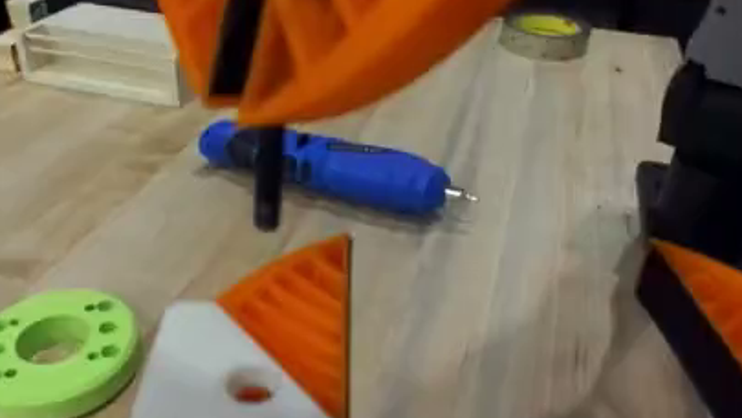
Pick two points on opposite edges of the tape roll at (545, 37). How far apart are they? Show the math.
Actual size ≈ 10.4 cm
Edge pixels: (501, 36), (589, 36)
Size in pixels = 589 - 501 = 88 px
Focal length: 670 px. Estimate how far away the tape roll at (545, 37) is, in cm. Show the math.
Distance = focal length * actual size / size in pixels = 670 * 10.4 / 88 = 79.2 cm
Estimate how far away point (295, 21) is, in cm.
11.2
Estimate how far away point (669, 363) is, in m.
0.388
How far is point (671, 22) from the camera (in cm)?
154.5
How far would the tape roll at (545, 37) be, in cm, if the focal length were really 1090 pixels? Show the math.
Distance = focal length * actual size / size in pixels = 1090 * 10.4 / 88 = 128.8 cm
